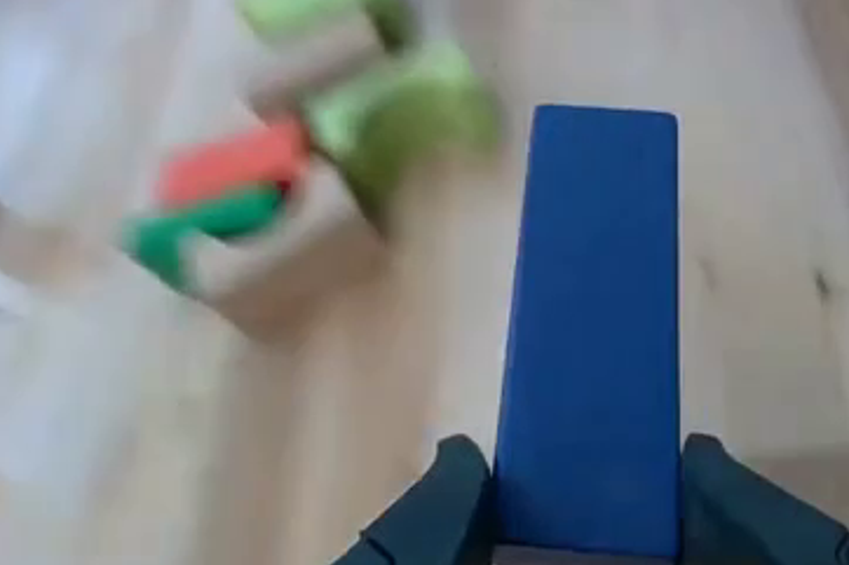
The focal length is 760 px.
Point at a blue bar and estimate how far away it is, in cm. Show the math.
Pixel: (592, 327)
Edges: (510, 339), (676, 342)
Size in the image = sqrt((676 - 510)^2 + (342 - 339)^2) = 166 px
Physical size: about 2.3 cm
Depth = focal length * physical size / size in the image = 760 * 2.3 / 166 = 10.5 cm
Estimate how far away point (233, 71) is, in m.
0.368
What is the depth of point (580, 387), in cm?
10.4
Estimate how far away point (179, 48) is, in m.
0.394
